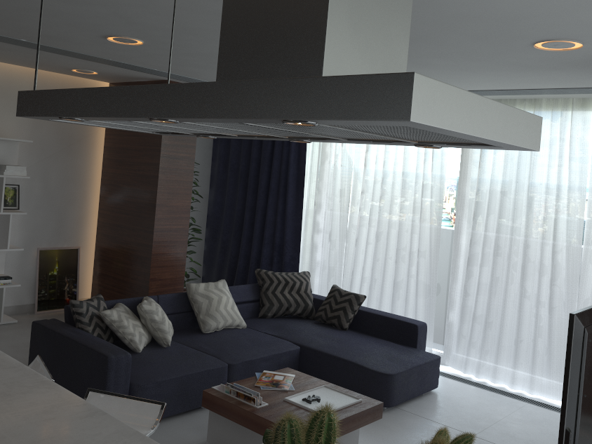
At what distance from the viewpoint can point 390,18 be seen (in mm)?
1080

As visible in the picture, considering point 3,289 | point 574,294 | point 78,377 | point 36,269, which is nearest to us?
point 78,377

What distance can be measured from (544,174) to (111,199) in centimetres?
439

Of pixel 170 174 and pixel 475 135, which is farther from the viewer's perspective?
pixel 170 174

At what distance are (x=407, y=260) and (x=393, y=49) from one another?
5.39m

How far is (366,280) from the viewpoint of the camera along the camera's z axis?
667 centimetres

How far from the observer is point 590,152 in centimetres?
535

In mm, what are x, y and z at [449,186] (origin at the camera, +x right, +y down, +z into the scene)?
(1508, -348, 6132)

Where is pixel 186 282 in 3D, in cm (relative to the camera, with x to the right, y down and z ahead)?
(-142, 77, 803)

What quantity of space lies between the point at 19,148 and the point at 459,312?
466 centimetres

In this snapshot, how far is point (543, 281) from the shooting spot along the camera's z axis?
5421mm

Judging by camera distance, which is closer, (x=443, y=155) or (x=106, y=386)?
(x=106, y=386)

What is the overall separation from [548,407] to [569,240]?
1.38 meters

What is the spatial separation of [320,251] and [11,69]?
3.79m

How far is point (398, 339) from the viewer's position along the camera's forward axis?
222 inches

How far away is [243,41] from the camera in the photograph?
107 cm

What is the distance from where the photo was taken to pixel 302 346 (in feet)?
17.3

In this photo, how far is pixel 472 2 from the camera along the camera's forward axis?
271 centimetres

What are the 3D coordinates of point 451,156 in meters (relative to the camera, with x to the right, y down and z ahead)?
(1.53, -0.64, 6.11)

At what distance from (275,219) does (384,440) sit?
355 cm

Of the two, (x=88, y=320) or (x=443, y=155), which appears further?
(x=443, y=155)

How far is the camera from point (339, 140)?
1.28 metres

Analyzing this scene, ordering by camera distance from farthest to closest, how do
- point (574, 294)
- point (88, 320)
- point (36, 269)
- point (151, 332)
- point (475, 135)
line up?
point (36, 269) → point (574, 294) → point (151, 332) → point (88, 320) → point (475, 135)
